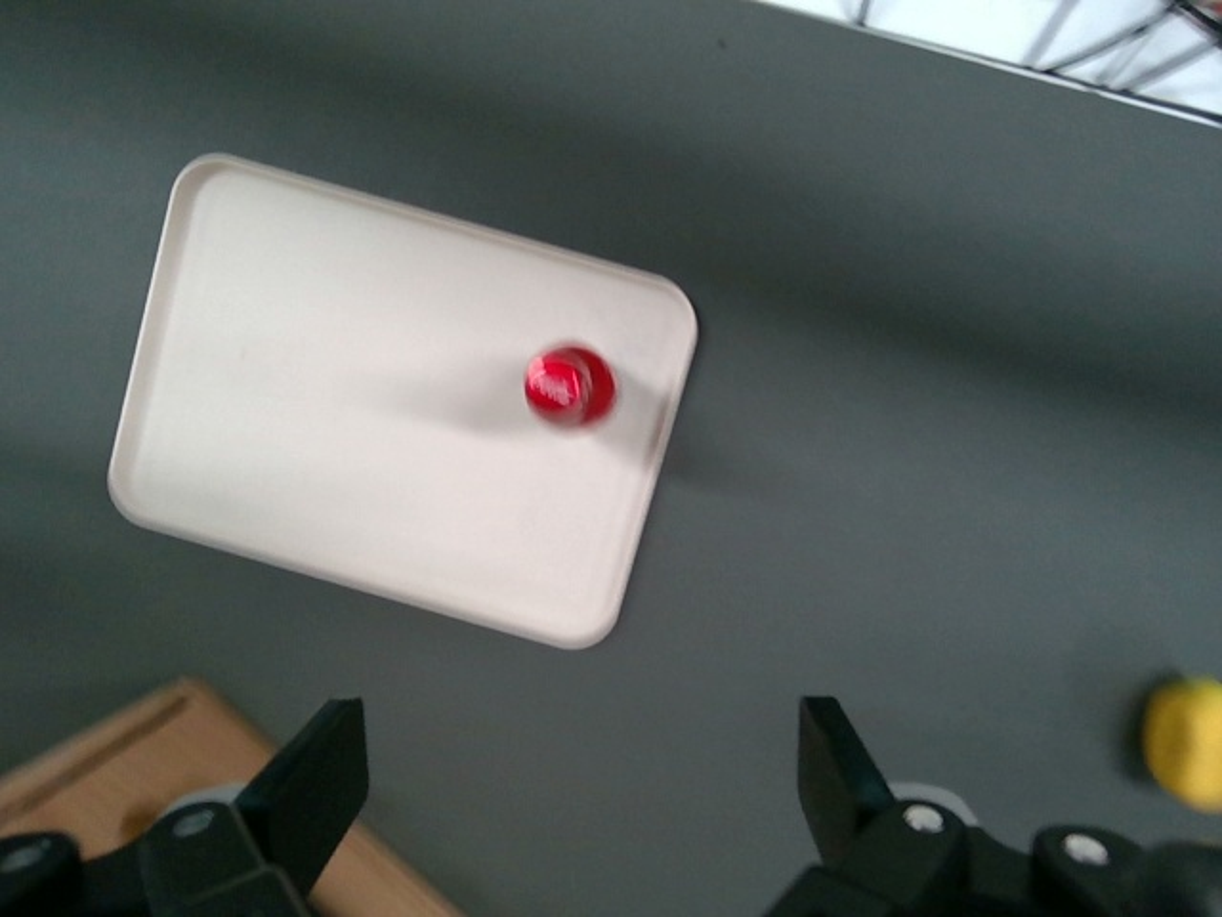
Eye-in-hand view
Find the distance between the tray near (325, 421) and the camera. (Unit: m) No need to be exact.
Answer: 0.53 m or so.
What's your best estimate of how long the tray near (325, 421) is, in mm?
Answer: I'd guess 386 mm.
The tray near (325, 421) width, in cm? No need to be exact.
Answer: roughly 27 cm
